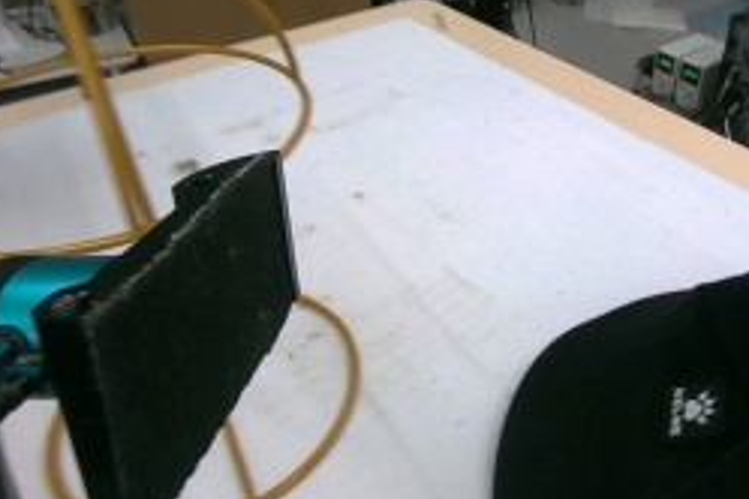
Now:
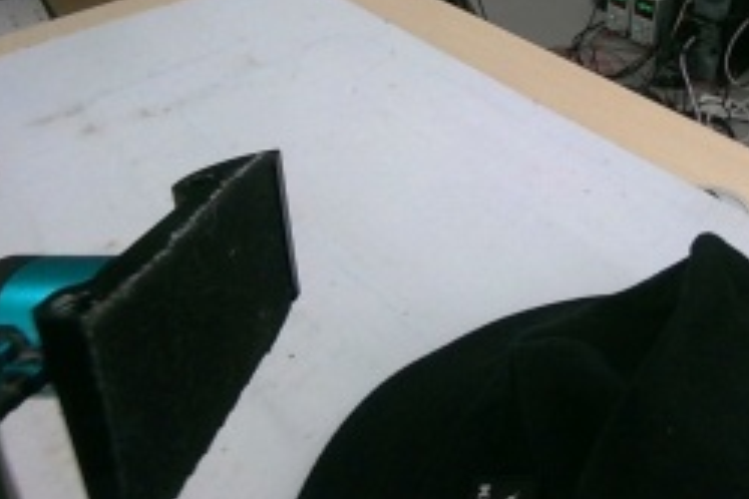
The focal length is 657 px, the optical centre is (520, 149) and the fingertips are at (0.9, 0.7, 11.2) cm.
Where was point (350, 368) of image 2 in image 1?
[524, 329]
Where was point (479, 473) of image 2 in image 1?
[673, 379]
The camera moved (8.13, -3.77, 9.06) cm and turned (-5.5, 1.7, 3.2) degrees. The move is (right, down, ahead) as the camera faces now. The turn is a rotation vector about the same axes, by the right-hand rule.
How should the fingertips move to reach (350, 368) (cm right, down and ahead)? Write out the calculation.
Match in image 1: (524, 329)
Lens distortion: small
Without the rotation = (524, 329) rotated by (5.5, -1.7, -3.2) degrees = (513, 263)
Parallax in x = 513 - 350 = 163 px
Pixels from centre = 513 - 520 = -7 px
Depth = (focal length * move right - pixels from centre * move ahead) / parallax = (657 * 8.13 - (-7) * 9.06) / 163 = (5341.41 - (-63.42)) / 163 = 5404.83 / 163 = 33.2 cm
Right of the camera = (x - centre x) * depth / focal length = (350 - 520) * 33.2 / 657 = -8.6 cm
Down from the camera = (y - centre y) * depth / focal length = (368 - 149) * 33.2 / 657 = 11.1 cm
Offset = (right, down, depth) - fingertips = (-8.6, 11.1, 33.2) - (0.9, 0.7, 11.2) = (-9.5, 10.4, 22.0) cm
Is that point where the fingertips would close? no
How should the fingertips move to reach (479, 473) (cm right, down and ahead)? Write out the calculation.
Match in image 1: (673, 379)
Lens distortion: small
Without the rotation = (673, 379) rotated by (5.5, -1.7, -3.2) degrees = (659, 301)
Parallax in x = 659 - 479 = 180 px
Pixels from centre = 659 - 520 = 139 px
Depth = (focal length * move right - pixels from centre * move ahead) / parallax = (657 * 8.13 - 139 * 9.06) / 180 = (5341.41 - 1259.34) / 180 = 4082.07 / 180 = 22.7 cm
Right of the camera = (x - centre x) * depth / focal length = (479 - 520) * 22.7 / 657 = -1.4 cm
Down from the camera = (y - centre y) * depth / focal length = (473 - 149) * 22.7 / 657 = 11.2 cm
Offset = (right, down, depth) - fingertips = (-1.4, 11.2, 22.7) - (0.9, 0.7, 11.2) = (-2.3, 10.5, 11.5) cm
Is that point where the fingertips would close? no
